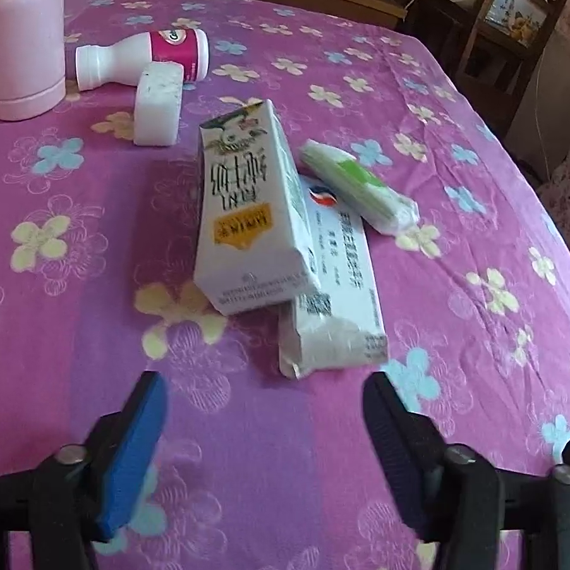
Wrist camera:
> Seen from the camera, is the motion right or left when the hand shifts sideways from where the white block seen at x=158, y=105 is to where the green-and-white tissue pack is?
Right
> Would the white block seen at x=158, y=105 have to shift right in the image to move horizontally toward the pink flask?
No
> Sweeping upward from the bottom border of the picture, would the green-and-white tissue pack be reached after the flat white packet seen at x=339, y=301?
Yes
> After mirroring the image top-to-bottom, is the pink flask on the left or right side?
Left
